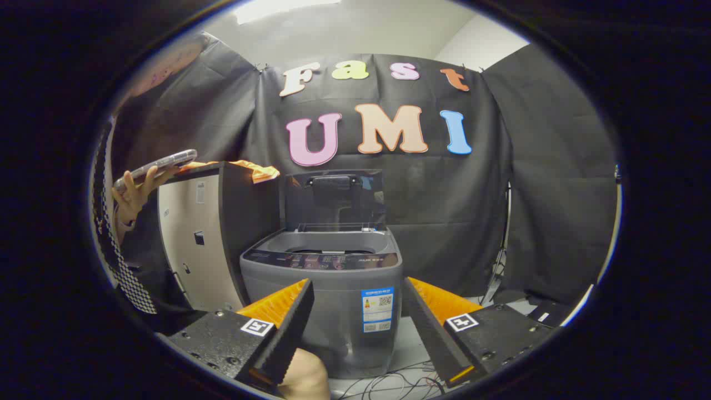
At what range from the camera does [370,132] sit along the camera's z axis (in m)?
0.844

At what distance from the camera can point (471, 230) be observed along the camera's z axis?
92.2cm

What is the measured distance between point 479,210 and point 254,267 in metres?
1.117

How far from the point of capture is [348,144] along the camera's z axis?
2.822 feet

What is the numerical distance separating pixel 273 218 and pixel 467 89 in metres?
1.493

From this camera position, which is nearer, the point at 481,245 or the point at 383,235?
the point at 383,235

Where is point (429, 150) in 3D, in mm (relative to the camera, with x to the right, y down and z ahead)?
(365, -344, 867)

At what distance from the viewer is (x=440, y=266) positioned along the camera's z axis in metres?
0.946

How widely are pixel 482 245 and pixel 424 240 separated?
434mm

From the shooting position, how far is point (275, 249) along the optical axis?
1.635ft

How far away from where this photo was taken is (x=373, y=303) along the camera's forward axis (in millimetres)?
389

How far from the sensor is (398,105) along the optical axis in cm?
82.6

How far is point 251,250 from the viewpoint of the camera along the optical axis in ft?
1.472

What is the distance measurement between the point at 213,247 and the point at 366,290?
425mm

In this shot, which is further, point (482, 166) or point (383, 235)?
point (482, 166)

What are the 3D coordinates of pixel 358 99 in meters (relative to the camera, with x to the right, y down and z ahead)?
(-0.007, -0.669, 0.826)

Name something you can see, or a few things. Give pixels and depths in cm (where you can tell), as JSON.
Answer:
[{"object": "cabinet", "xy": [219, 233], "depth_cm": 36.2}, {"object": "cloth", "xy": [258, 170], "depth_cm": 49.0}, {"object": "washer", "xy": [325, 303], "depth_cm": 37.8}, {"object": "lid", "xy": [336, 200]}]

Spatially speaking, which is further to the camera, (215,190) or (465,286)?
(465,286)
